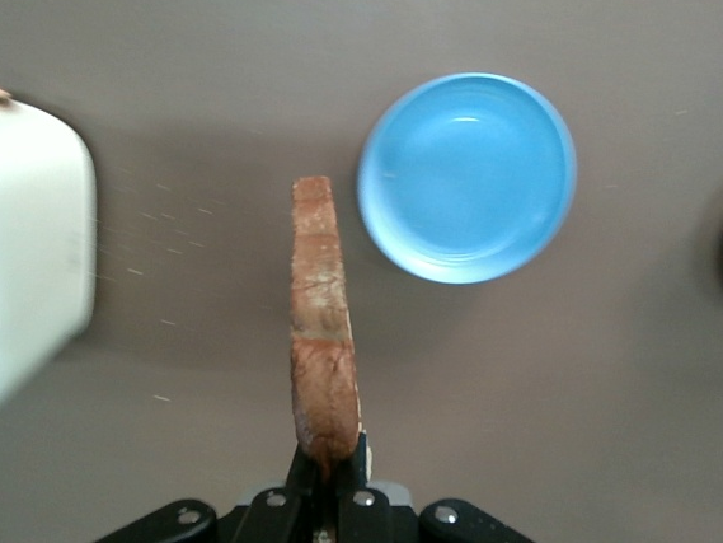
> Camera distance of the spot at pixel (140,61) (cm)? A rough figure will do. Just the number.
42
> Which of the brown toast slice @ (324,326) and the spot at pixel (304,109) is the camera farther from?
spot at pixel (304,109)
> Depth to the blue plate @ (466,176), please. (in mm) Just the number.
473
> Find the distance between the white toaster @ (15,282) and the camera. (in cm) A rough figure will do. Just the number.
36
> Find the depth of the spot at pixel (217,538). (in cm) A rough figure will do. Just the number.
11
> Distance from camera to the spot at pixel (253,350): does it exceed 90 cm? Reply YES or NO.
NO
